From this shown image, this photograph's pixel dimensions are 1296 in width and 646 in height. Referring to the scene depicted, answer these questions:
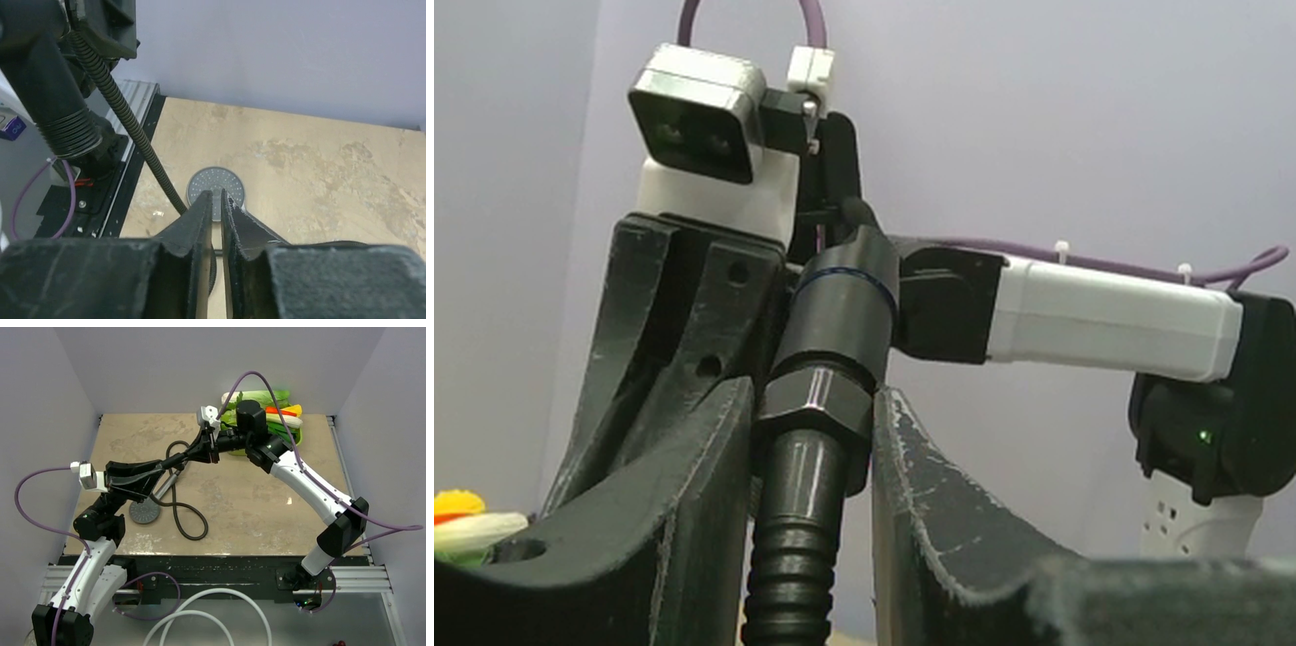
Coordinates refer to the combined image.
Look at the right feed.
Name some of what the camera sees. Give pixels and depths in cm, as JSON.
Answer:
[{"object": "hose", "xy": [787, 625], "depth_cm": 11.2}]

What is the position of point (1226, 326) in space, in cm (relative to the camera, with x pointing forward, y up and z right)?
(45.9, -0.2, 21.7)

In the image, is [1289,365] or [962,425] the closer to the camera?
[1289,365]

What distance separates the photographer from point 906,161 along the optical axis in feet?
2.825

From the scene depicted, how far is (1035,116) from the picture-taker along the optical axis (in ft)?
2.659

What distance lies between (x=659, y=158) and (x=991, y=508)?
0.220m

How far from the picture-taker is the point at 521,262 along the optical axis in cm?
94.4

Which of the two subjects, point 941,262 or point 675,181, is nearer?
point 675,181

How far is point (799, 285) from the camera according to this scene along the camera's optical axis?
0.173 meters

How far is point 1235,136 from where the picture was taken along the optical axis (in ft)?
2.476

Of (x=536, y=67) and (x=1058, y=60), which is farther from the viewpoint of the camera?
(x=536, y=67)

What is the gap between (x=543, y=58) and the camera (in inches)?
35.75

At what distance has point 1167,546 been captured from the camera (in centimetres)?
50.8

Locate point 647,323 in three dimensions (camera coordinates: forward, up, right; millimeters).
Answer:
(260, 0, -74)

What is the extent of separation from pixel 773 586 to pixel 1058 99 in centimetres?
77.1

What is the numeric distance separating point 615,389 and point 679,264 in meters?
0.049

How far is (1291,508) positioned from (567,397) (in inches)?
34.91

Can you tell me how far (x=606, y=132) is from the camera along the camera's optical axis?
38.71 inches
